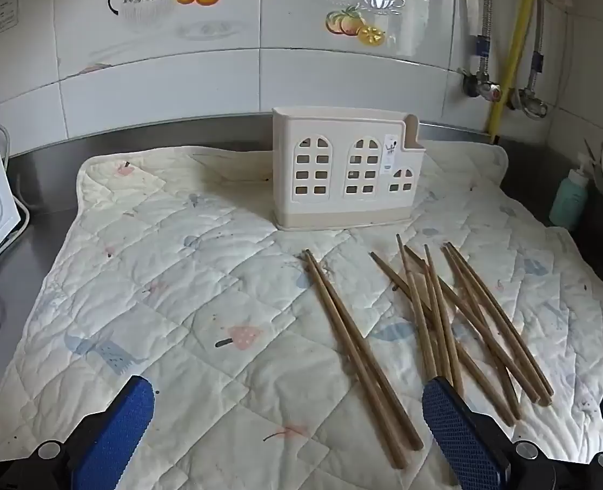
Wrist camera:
Quick one: depth of the spot at (429, 179)? In mm, please.
Answer: approx. 573 millimetres
Which is farther away in this picture, the spot at (276, 389) or the spot at (459, 256)?
Answer: the spot at (459, 256)
How far from the camera would you say the spot at (481, 435) is? In mm, please.
Answer: approx. 69 millimetres
Depth estimate for the spot at (468, 42), please. In mm, please.
Answer: approx. 478 millimetres
Depth reading at the spot at (493, 313)? In mm, please.
Answer: approx. 298 millimetres
